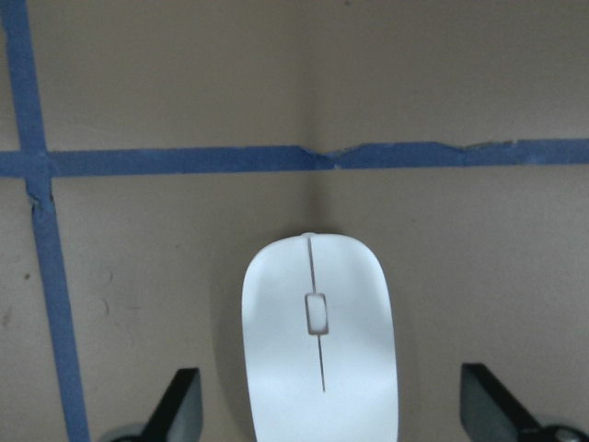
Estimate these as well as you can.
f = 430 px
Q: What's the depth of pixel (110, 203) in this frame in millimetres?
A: 171 mm
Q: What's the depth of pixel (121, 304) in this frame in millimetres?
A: 180 mm
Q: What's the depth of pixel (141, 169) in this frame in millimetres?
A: 168 mm
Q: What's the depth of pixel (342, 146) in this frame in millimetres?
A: 168 mm
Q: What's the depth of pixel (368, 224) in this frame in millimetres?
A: 175 mm
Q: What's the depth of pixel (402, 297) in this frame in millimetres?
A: 182 mm
